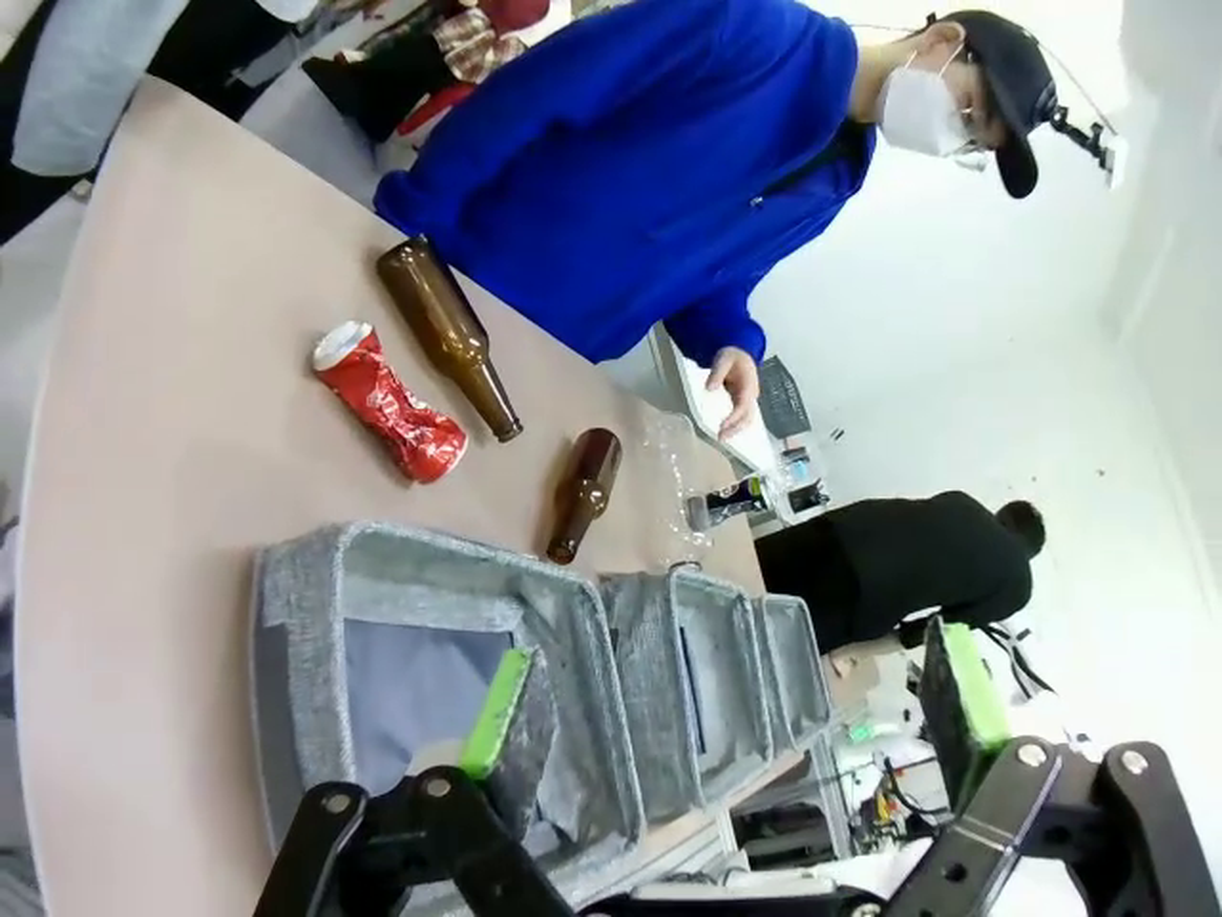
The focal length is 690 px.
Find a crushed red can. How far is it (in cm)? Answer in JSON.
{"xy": [426, 444], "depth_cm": 47.9}
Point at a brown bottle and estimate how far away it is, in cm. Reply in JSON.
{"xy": [422, 285], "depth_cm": 53.9}
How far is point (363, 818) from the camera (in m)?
0.090
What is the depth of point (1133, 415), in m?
2.769
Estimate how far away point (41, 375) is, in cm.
26.5
